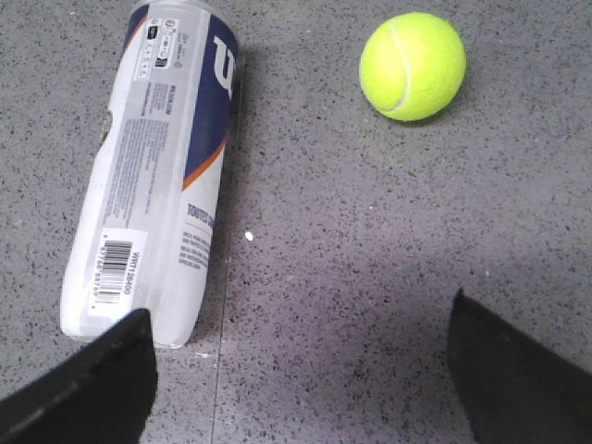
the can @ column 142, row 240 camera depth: 24 centimetres
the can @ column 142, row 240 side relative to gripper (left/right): left
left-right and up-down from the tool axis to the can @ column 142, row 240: left by 8 centimetres / down by 3 centimetres
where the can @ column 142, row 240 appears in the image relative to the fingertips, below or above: above
